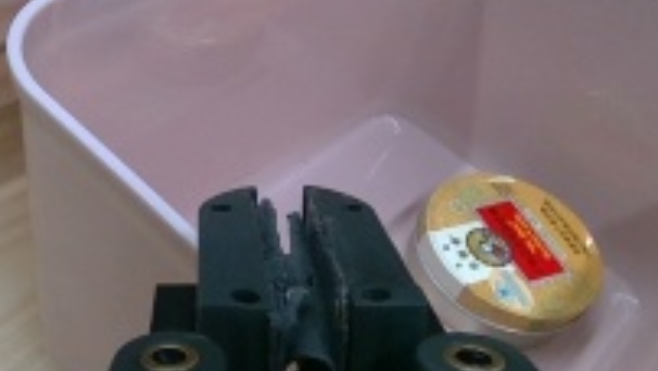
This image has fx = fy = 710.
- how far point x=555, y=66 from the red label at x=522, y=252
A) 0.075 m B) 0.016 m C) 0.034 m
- A
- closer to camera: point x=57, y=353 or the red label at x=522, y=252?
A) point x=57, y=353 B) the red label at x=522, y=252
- A
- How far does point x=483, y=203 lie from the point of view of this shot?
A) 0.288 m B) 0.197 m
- A
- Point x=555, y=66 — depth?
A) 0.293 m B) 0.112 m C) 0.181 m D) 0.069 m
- A
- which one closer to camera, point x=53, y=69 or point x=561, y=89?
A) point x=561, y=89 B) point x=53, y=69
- B
